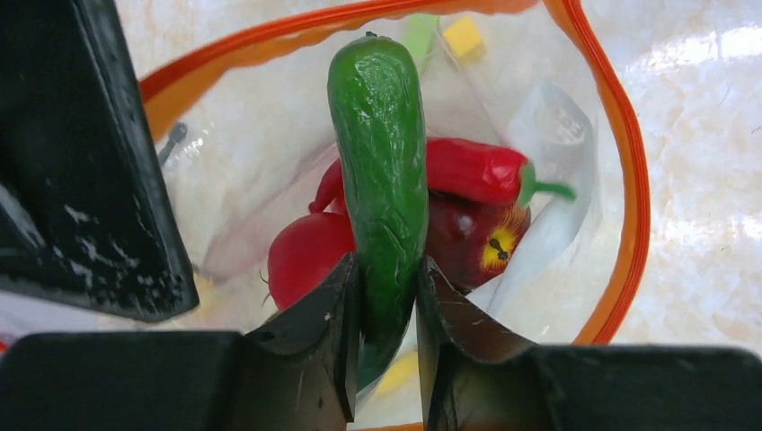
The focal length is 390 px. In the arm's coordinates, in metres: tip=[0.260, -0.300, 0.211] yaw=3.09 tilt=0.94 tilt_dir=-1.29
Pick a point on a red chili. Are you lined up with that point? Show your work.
Red chili: at (475, 170)
Spot straight below the gripper: (481, 239)
Error right in the image ≈ 0.028 m
Error up in the image ≈ 0.038 m
Image right, in the arm's axes = (cos(yaw), sin(yaw)) = (cos(3.09), sin(3.09)) = (-0.999, 0.052)
Image up, in the arm's axes = (-sin(yaw), cos(yaw)) = (-0.052, -0.999)
Move = error right × image right + error up × image up = 0.028 × (-0.999, 0.052) + 0.038 × (-0.052, -0.999) = (-0.030, -0.037) m
Target = tip + move = (0.260, -0.300) + (-0.030, -0.037) = (0.230, -0.337) m
Distance to move = √((-0.030)² + (-0.037)²) = 0.048 m
Lined up (within 0.02 m)? 0.048 ≥ 0.02, so no
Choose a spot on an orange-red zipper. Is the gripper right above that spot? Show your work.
Orange-red zipper: at (639, 180)
Spot straight below the gripper: (481, 239)
Error right in the image ≈ 0.116 m
Error up in the image ≈ 0.047 m
Image right, in the arm's axes = (cos(yaw), sin(yaw)) = (cos(3.09), sin(3.09)) = (-0.999, 0.052)
Image up, in the arm's axes = (-sin(yaw), cos(yaw)) = (-0.052, -0.999)
Move = error right × image right + error up × image up = 0.116 × (-0.999, 0.052) + 0.047 × (-0.052, -0.999) = (-0.118, -0.041) m
Target = tip + move = (0.260, -0.300) + (-0.118, -0.041) = (0.142, -0.341) m
Distance to move = √((-0.118)² + (-0.041)²) = 0.125 m
Lined up (within 0.02 m)? 0.125 ≥ 0.02, so no
